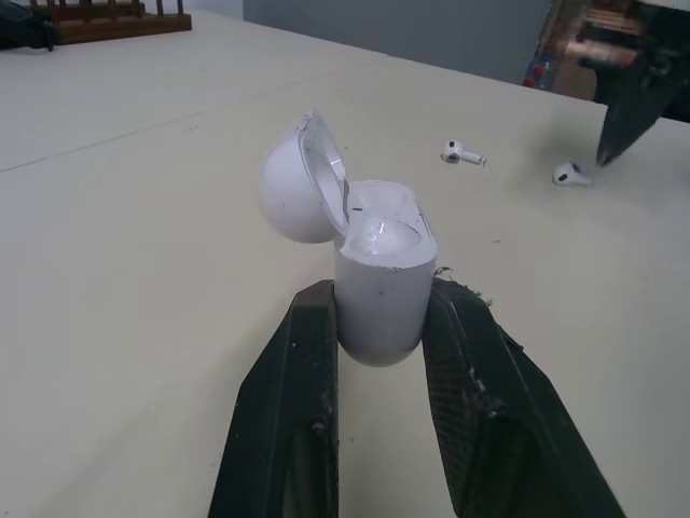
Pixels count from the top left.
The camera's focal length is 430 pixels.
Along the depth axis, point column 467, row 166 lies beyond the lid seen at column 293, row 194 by 23.9cm.
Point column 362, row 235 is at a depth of 8.4cm.
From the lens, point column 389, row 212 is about 9.0cm away.
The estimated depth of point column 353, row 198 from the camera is 9.3cm.
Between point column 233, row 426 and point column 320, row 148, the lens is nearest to point column 233, row 426.
